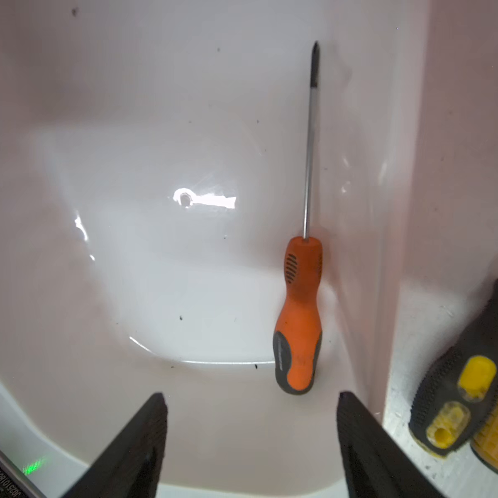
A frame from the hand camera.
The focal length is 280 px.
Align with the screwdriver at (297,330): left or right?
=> From what I can see, right.
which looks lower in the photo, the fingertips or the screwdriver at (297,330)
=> The fingertips are lower in the photo.
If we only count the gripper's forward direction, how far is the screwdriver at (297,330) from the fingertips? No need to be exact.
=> It's 5 centimetres.
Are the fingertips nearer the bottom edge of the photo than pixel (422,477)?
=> No.
